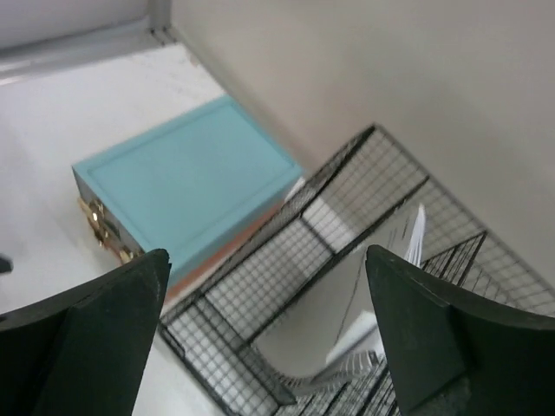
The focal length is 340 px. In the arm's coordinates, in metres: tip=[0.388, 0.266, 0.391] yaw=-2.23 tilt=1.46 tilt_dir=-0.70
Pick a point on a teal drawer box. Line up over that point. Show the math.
Teal drawer box: pixel (182, 186)
Going straight down, the gripper lands at: (180, 372)
Error right in the picture ≈ -0.038 m
Error up in the picture ≈ 0.177 m
Picture right, in the arm's axes = (cos(yaw), sin(yaw)) = (cos(-2.23), sin(-2.23)) = (-0.612, -0.790)
Picture up, in the arm's axes = (-sin(yaw), cos(yaw)) = (0.790, -0.612)
Move = error right × picture right + error up × picture up = -0.038 × (-0.612, -0.790) + 0.177 × (0.790, -0.612) = (0.163, -0.078) m
Target = tip + move = (0.388, 0.266) + (0.163, -0.078) = (0.551, 0.188) m
Length of the move = √(0.163² + (-0.078)²) = 0.181 m
Lined up to begin with (within 0.02 m)? 0.181 ≥ 0.02, so no
